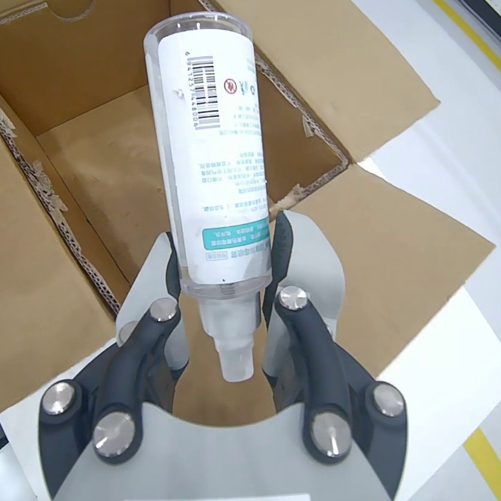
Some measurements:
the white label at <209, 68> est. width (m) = 0.032
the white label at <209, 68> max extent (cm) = 8.5
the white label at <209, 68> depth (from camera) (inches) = 3.7
